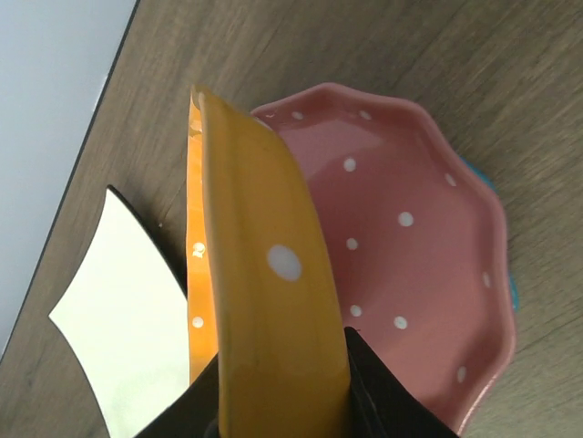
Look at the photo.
<question>Give me the range from the camera to the spot at [250, 182]. [millimeters] Tell me briefly.</question>
<answer>Along the camera's viewing axis, the spot at [250, 182] is 80 millimetres out.</answer>
<question>Give me the range from the camera to the spot at [86, 88]. [millimeters] Tell me briefly.</question>
<answer>Along the camera's viewing axis, the spot at [86, 88] is 404 millimetres out.</answer>
<question>Give me the range from the camera to the spot at [144, 261]. [millimeters] Tell me briefly.</question>
<answer>Along the camera's viewing axis, the spot at [144, 261] is 321 millimetres out.</answer>
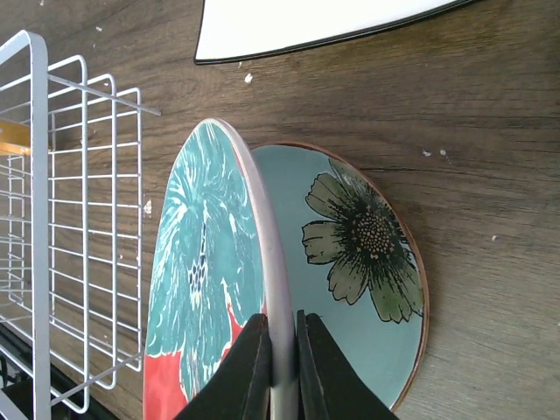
<question>Give me the range from the camera to the spot at [343, 175]. [millimeters] Tell me briefly.</question>
<answer>Along the camera's viewing axis, the spot at [343, 175] is 202 millimetres out.</answer>
<question>Give me the range from the camera to the spot at [66, 15]. [millimeters] Tell me briefly.</question>
<answer>Along the camera's viewing axis, the spot at [66, 15] is 454 millimetres out.</answer>
<question>Give me the range from the camera to the spot at [157, 219]. [millimeters] Tell me briefly.</question>
<answer>Along the camera's viewing axis, the spot at [157, 219] is 345 millimetres out.</answer>
